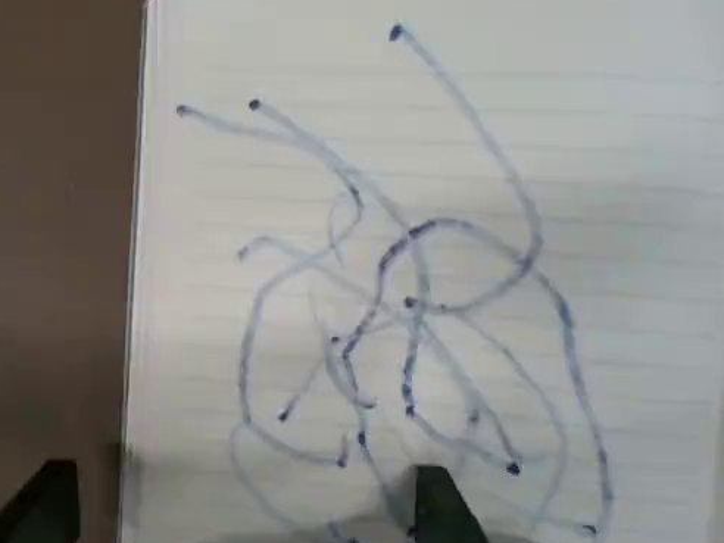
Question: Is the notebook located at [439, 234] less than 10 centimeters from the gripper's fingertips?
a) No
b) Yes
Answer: b

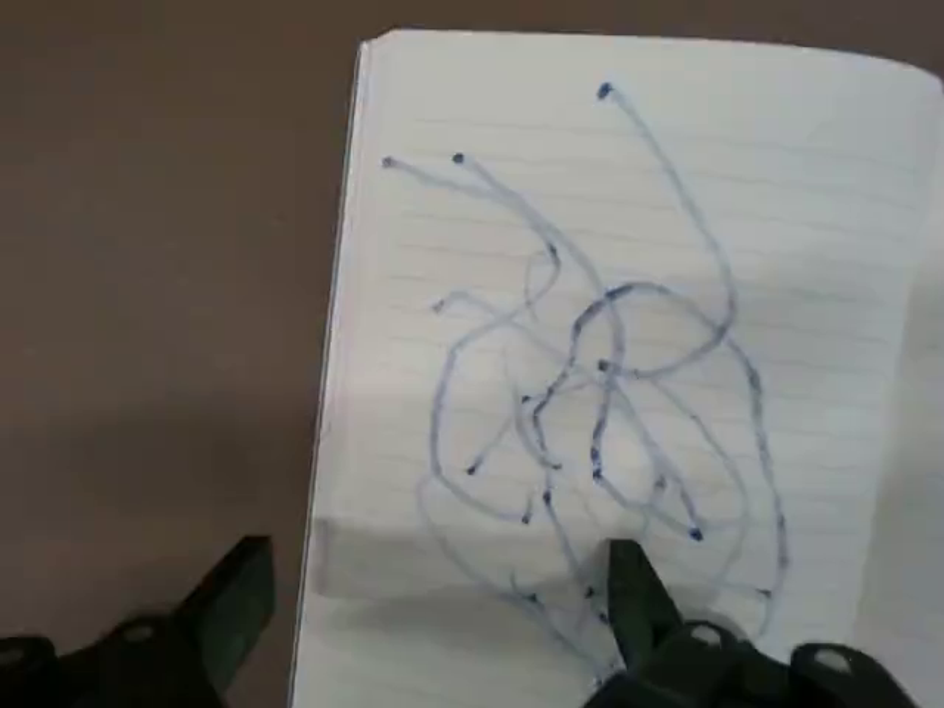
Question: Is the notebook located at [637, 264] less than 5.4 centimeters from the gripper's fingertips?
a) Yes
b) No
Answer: b

